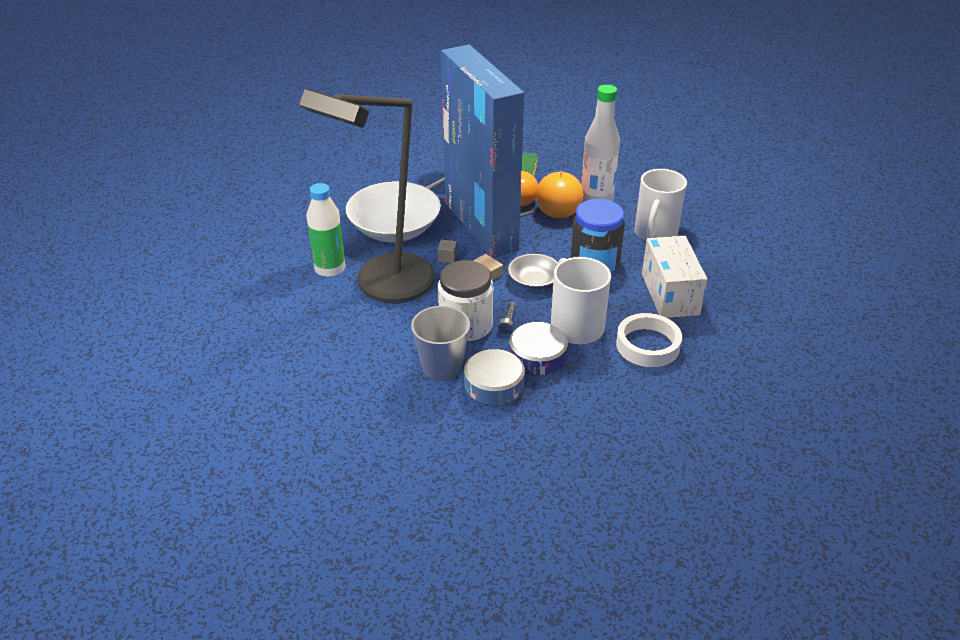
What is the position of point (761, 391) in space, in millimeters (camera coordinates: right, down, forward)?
(400, 101, 1289)

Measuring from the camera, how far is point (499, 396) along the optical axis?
125.3cm

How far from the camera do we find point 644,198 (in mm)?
1525

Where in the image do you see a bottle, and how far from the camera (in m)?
[601,149], 1.541 m

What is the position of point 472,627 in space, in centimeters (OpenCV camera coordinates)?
(-0.8, 34.1, 100.7)

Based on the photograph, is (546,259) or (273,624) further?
(546,259)

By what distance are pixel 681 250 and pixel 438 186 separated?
503mm

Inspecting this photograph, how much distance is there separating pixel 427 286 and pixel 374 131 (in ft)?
1.798

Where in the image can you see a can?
(494,377)

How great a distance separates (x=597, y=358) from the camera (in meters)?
1.341

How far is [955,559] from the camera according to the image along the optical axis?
1074 millimetres

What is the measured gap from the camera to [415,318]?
1.284 meters

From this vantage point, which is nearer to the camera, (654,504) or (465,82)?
(654,504)

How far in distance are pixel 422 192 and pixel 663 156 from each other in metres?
0.504

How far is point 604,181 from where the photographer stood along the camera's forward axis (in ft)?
5.191

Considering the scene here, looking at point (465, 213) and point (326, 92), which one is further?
point (326, 92)

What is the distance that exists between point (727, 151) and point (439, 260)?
2.195 feet

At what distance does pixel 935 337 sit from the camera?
54.21 inches

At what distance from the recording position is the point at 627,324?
1366 mm
